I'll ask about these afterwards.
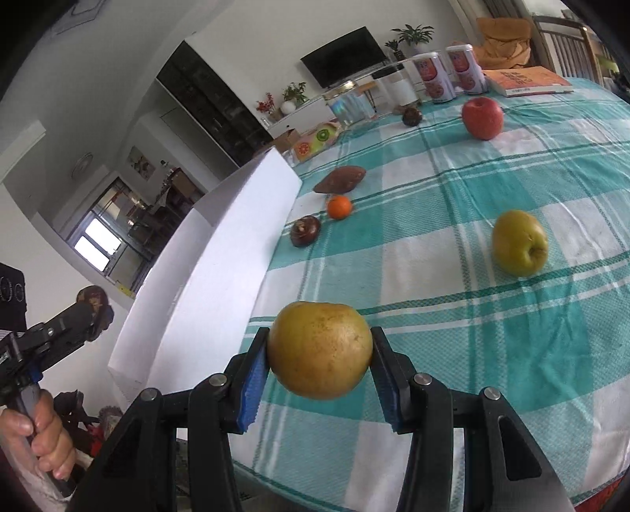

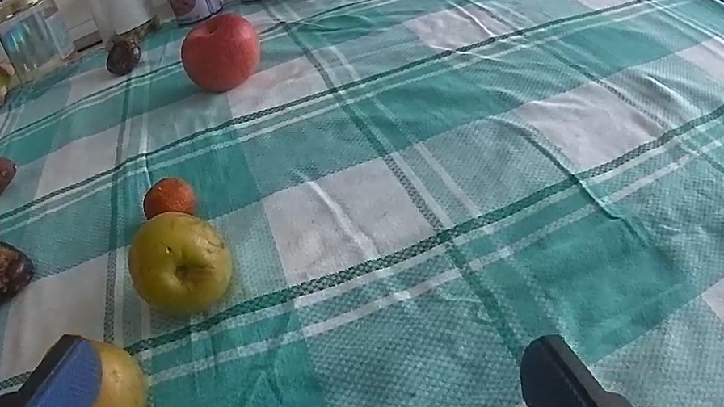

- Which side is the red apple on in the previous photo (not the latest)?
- right
